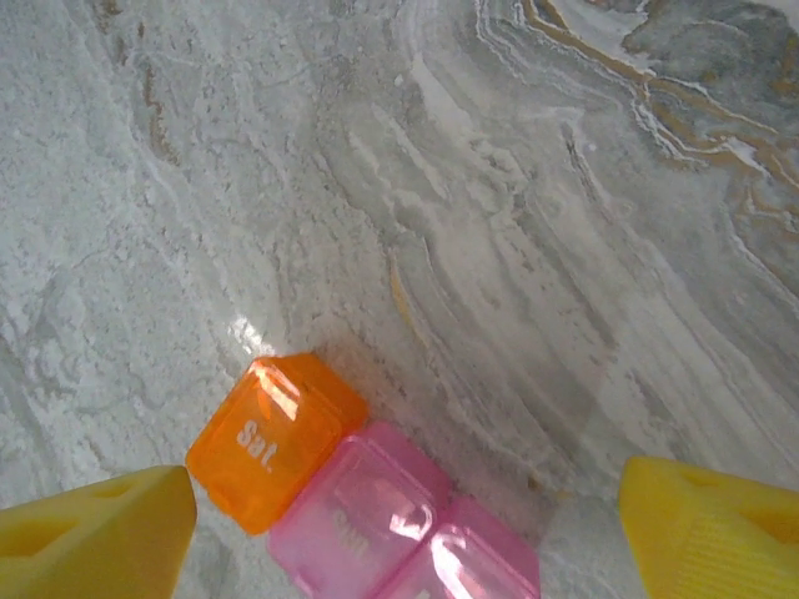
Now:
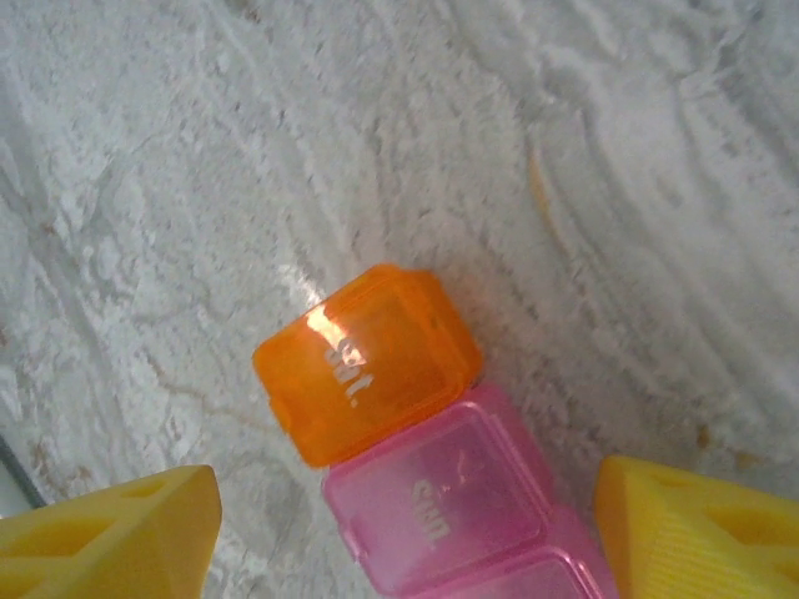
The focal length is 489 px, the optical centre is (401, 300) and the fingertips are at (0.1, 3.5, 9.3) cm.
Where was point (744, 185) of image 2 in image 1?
[539, 292]
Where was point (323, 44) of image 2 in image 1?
[231, 184]
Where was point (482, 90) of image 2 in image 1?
[353, 222]
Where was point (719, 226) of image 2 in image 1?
[527, 323]
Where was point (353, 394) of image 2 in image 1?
[267, 463]
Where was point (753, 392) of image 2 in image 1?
[562, 445]
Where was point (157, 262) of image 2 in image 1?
[97, 361]
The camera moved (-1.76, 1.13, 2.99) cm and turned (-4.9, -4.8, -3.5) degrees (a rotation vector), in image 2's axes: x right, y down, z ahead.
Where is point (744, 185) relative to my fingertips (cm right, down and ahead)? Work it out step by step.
In image 1: (539, 292)
Lens distortion: small
With the camera's turn undone = (539, 292) rotated by (4.9, 4.8, 3.5) degrees = (587, 259)
Disparity in x = 587 − 744 = -157 px
Pixels from centre = 587 − 401 = 186 px
Depth = (focal length × move right − pixels from centre × move ahead) / disparity = (489 × (-1.76) − 186 × 2.99) / (-157) = (-860.64 − 556.14) / (-157) = -1416.78 / (-157) = 9.0 cm
Right of the camera = (x − centre x) × depth / focal length = (744 − 401) × 9.0 / 489 = 6.3 cm
Down from the camera = (y − centre y) × depth / focal length = (185 − 300) × 9.0 / 489 = -2.1 cm
Offset = (right, down, depth) − fingertips = (6.3, -2.1, 9.0) − (0.1, 3.5, 9.3) = (6.2, -5.6, -0.3) cm
If I closed now, would that point be between the fingertips? no
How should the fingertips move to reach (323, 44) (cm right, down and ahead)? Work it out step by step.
In image 1: (231, 184)
Lens distortion: small
With the camera's turn undone = (231, 184) rotated by (4.9, 4.8, 3.5) degrees = (281, 133)
Disparity in y = 133 − 44 = 89 px
Pixels from centre = 133 − 300 = -167 px
Depth = (focal length × move down − pixels from centre × move ahead) / disparity = (489 × 1.13 − (-167) × 2.99) / 89 = (552.57 − (-499.33)) / 89 = 1051.9 / 89 = 11.8 cm
Right of the camera = (x − centre x) × depth / focal length = (323 − 401) × 11.8 / 489 = -1.9 cm
Down from the camera = (y − centre y) × depth / focal length = (44 − 300) × 11.8 / 489 = -6.2 cm
Offset = (right, down, depth) − fingertips = (-1.9, -6.2, 11.8) − (0.1, 3.5, 9.3) = (-2.0, -9.7, 2.5) cm
If I closed now, would that point be between the fingertips? no
